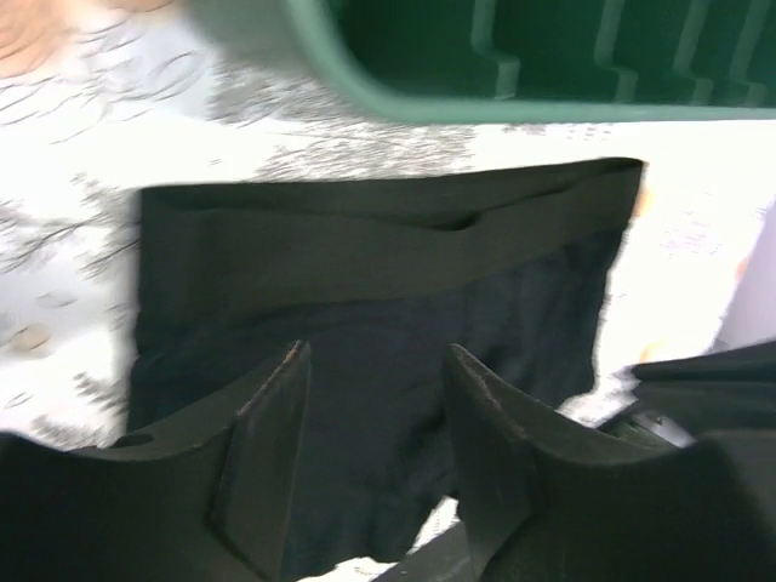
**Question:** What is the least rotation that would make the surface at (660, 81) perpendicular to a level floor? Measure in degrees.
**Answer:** 1

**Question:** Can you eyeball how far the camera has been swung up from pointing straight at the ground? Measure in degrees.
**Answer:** 45

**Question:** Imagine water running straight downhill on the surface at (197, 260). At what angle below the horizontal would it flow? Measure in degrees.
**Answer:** 4

